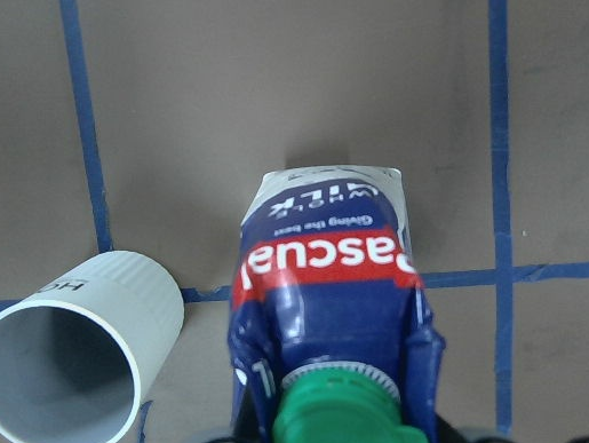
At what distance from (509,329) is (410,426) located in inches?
8.99

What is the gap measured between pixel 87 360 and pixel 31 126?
5.88 inches

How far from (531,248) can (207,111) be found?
0.686ft

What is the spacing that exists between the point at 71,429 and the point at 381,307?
8.64 inches

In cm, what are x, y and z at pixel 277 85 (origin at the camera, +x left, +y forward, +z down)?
(1.0, 30.7, -7.9)

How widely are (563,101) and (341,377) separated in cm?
25.0

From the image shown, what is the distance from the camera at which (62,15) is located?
1.001 ft

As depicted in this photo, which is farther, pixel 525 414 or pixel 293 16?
pixel 525 414

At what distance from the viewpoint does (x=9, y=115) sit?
320mm

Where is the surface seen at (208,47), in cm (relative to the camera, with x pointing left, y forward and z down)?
(5.0, 30.4, -10.0)

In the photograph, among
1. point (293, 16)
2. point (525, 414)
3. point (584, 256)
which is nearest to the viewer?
point (293, 16)

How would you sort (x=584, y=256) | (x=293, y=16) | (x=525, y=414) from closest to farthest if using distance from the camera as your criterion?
1. (x=293, y=16)
2. (x=584, y=256)
3. (x=525, y=414)

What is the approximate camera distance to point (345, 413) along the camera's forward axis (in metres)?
0.12

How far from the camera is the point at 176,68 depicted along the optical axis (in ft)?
1.01

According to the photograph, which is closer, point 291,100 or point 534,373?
point 291,100

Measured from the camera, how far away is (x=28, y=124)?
321mm

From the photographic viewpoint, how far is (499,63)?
29.7cm

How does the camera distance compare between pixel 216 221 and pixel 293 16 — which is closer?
pixel 293 16

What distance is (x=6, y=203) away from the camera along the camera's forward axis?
0.33m

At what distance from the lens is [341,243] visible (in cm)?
13.6

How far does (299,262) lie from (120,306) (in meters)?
0.16

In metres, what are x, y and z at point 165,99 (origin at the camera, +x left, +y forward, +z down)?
(0.077, 0.313, -0.073)

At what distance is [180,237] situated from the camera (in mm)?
333
